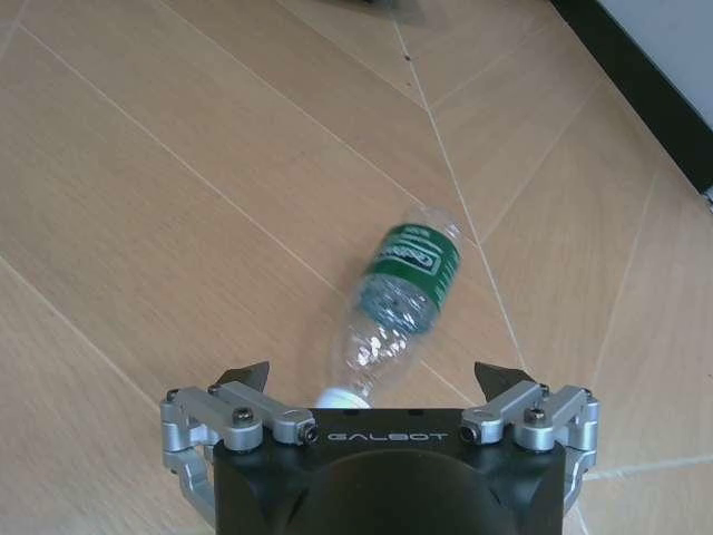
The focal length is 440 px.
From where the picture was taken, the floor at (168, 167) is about 13.5 inches away.
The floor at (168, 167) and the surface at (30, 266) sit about 4.8 inches from each other.
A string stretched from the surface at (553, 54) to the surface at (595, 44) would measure 5.3 inches.
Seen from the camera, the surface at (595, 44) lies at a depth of 32.2 inches.
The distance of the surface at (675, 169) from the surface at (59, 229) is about 30.9 inches.
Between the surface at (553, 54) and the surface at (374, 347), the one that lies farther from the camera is the surface at (553, 54).
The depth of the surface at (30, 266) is 10.4 inches.
